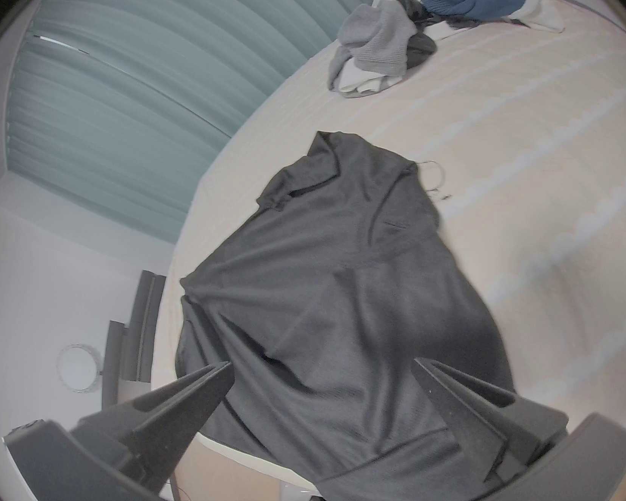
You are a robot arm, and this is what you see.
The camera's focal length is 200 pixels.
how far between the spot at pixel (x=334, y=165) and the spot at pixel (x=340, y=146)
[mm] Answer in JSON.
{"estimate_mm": 30}

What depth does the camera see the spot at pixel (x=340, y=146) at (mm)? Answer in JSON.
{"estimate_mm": 248}

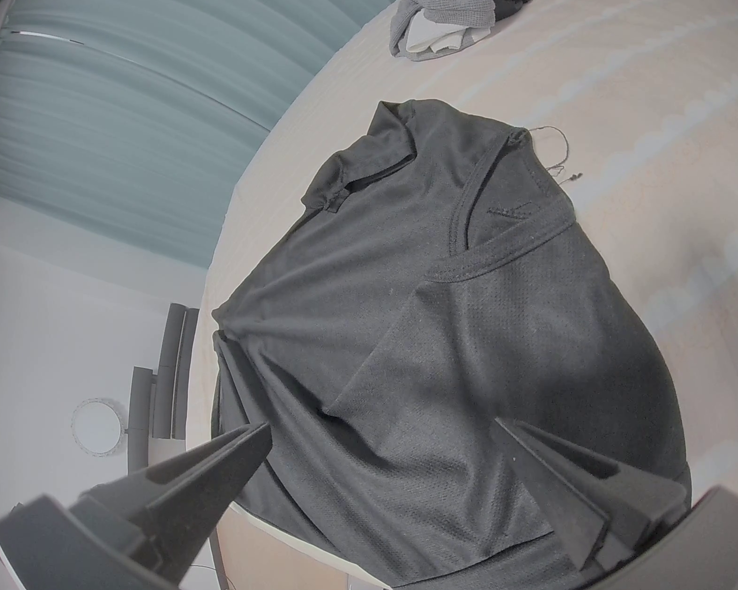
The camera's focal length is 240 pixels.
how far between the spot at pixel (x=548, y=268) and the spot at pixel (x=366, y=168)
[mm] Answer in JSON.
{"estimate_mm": 189}

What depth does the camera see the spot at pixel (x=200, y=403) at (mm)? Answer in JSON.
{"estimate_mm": 557}

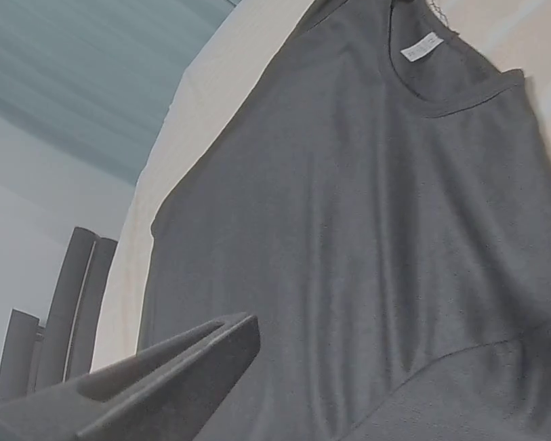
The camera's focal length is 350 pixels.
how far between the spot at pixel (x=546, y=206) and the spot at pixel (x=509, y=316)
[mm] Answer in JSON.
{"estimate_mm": 54}

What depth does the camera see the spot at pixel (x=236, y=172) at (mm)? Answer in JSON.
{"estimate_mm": 452}

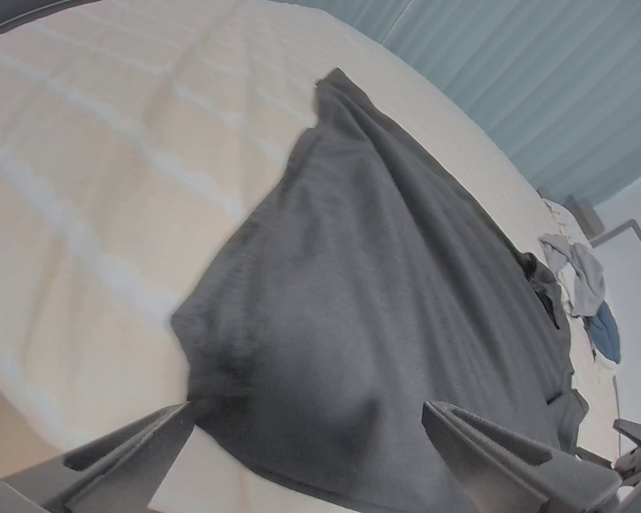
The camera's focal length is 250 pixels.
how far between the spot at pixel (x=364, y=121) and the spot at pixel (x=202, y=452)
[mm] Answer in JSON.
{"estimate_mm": 331}

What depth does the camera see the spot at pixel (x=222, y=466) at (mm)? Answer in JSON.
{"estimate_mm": 82}

